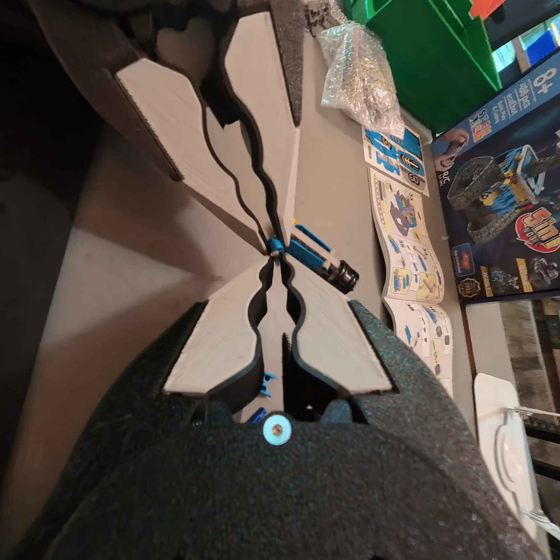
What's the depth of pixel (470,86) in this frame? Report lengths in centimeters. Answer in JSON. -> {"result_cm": 38.3}
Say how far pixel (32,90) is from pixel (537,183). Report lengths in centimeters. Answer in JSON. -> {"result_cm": 52.0}
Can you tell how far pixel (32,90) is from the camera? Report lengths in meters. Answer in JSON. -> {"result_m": 0.128}
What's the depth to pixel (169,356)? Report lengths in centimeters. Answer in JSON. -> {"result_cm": 7.3}
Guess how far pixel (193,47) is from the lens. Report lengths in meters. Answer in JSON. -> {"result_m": 0.103}
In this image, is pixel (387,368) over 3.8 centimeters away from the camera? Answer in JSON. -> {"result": true}
